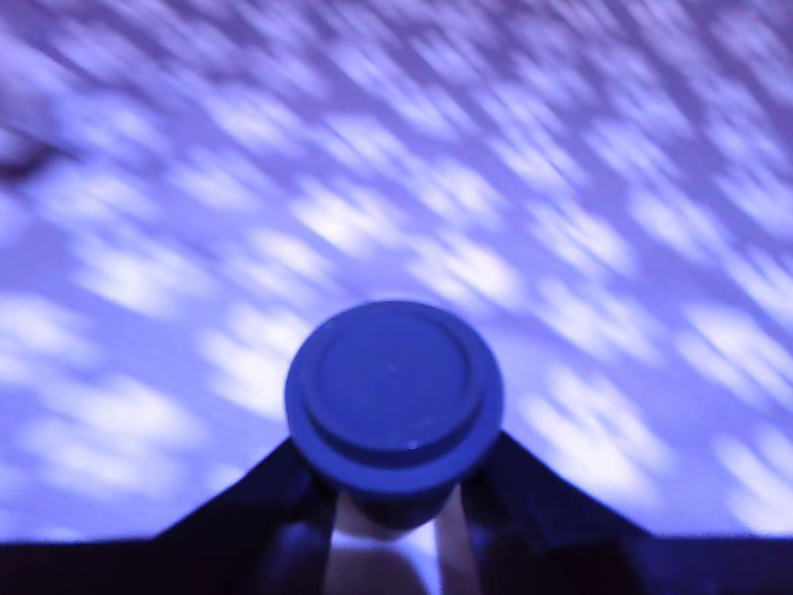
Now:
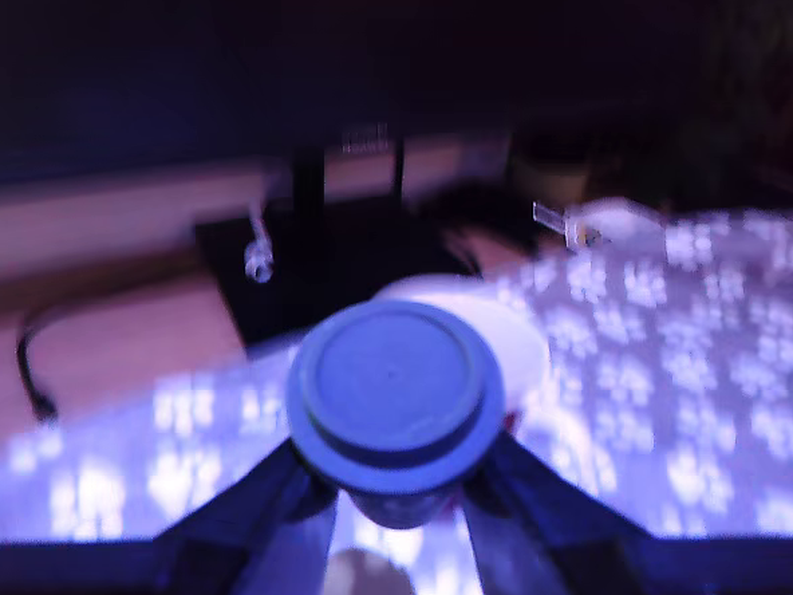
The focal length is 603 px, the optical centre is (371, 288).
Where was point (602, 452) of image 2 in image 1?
[145, 112]
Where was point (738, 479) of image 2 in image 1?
[309, 114]
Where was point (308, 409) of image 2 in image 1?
moved
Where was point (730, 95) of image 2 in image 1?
out of view
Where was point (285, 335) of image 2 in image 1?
out of view
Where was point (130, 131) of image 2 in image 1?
out of view
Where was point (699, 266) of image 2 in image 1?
out of view
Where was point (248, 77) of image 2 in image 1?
out of view
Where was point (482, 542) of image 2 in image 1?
on the gripper
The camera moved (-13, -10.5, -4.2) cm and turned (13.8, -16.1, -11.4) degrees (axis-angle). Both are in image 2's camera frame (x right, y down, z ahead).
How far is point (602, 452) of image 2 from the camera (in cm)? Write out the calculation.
Match in image 1: (145, 112)
Lens distortion: small
With the camera's turn undone = (145, 112) rotated by (-13.8, 16.1, 11.4) degrees = (350, 246)
Parallax in x = 350 - 602 = -252 px
Pixels from centre = 350 - 371 = -21 px
Depth = (focal length * move right - pixels from centre * move ahead) / parallax = (603 * (-13) - (-21) * (-4.2)) / (-252) = (-7839 - 88.2) / (-252) = -7927.2 / (-252) = 31.5 cm
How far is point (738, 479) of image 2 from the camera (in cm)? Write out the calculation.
Match in image 1: (309, 114)
Lens distortion: small
With the camera's turn undone = (309, 114) rotated by (-13.8, 16.1, 11.4) degrees = (499, 270)
Parallax in x = 499 - 738 = -239 px
Pixels from centre = 499 - 371 = 128 px
Depth = (focal length * move right - pixels from centre * move ahead) / parallax = (603 * (-13) - 128 * (-4.2)) / (-239) = (-7839 - (-537.6)) / (-239) = -7301.4 / (-239) = 30.5 cm
